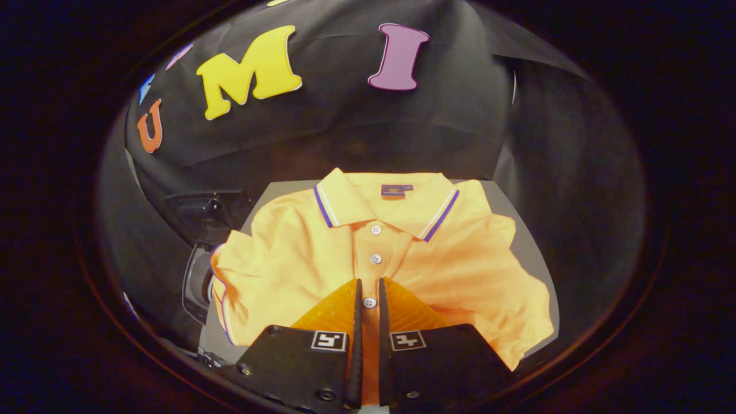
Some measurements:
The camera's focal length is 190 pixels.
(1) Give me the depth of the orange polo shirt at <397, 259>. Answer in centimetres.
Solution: 14.1 cm.
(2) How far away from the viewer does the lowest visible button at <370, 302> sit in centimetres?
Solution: 11.0 cm.
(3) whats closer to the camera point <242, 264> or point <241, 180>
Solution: Point <242, 264>.
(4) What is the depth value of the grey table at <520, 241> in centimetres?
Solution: 16.2 cm.
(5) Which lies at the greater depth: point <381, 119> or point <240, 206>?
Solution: Point <381, 119>.
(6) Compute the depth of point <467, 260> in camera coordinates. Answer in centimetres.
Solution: 12.5 cm.
